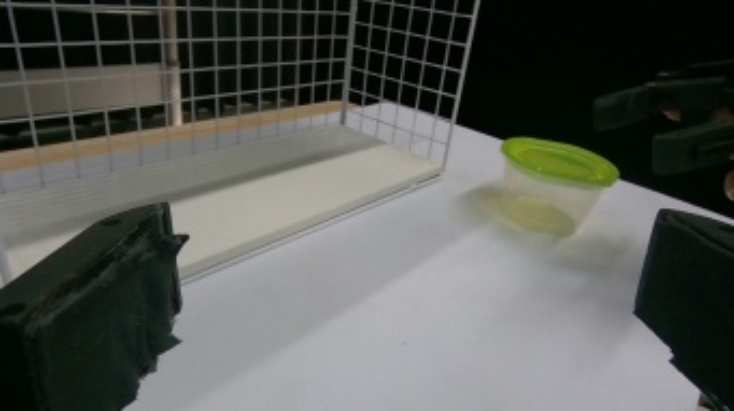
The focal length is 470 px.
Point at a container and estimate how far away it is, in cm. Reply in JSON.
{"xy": [558, 177], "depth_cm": 37.9}
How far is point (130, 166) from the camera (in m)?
0.425
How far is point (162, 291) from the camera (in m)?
0.084
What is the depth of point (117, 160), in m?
0.434
